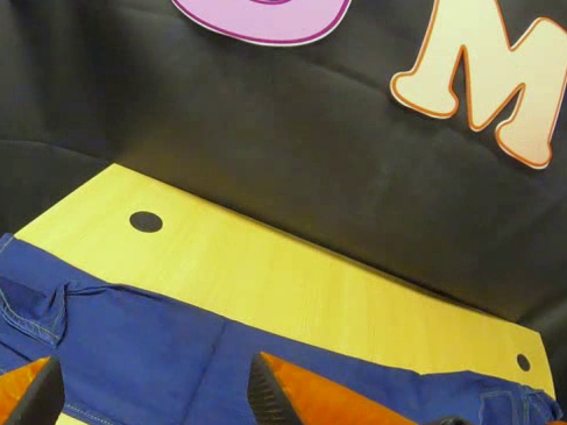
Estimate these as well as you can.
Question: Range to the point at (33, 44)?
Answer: 49.6 centimetres

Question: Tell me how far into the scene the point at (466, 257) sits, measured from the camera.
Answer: 61.0 centimetres

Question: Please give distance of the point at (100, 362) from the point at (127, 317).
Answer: 7.5 centimetres

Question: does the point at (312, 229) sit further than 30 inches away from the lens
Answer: no

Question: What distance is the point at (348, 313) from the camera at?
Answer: 54.2 centimetres

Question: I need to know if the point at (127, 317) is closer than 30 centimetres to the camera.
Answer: no

